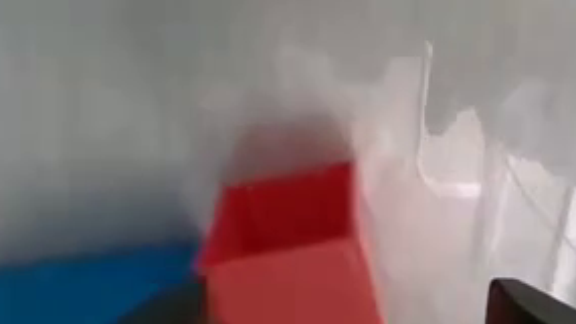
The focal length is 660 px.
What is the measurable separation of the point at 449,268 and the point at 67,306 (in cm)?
8.9

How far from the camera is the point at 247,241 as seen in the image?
13.6 cm

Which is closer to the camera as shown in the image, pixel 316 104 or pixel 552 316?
pixel 552 316

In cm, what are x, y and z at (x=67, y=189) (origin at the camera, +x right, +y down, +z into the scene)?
(-5.3, 0.7, 15.8)

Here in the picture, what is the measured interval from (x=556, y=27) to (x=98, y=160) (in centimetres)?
10.3

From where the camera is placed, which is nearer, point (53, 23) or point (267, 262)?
point (267, 262)

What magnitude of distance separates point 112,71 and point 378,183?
0.064 m

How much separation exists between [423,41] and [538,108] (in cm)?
2.8

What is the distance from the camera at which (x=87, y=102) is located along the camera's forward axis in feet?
0.481

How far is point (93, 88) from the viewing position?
0.475ft

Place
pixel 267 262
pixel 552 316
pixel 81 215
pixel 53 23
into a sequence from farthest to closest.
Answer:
pixel 81 215, pixel 53 23, pixel 267 262, pixel 552 316

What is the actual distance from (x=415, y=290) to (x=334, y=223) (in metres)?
0.039

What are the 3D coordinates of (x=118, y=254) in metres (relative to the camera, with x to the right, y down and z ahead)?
(-0.043, 0.023, 0.165)

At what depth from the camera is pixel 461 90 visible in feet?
0.450

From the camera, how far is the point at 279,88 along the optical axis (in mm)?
141

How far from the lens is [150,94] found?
14.4 cm

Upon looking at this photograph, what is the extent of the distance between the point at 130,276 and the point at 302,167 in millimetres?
47

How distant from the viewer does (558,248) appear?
152mm

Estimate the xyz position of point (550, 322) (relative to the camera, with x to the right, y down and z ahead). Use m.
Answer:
(0.035, 0.021, 0.086)

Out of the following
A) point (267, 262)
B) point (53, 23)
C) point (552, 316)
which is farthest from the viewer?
point (53, 23)

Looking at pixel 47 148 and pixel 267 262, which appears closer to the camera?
pixel 267 262

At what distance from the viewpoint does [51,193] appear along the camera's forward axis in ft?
0.520

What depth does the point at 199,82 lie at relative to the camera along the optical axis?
0.142 meters
